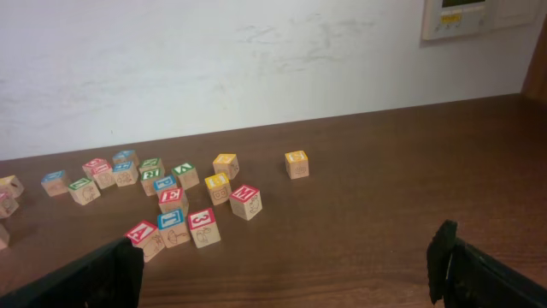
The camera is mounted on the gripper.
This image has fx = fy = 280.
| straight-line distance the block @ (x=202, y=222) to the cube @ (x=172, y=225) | 3.6 centimetres |
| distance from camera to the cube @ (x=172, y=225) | 32.7 centimetres |
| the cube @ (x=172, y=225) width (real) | 3.0 centimetres |
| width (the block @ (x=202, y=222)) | 3.0 centimetres |
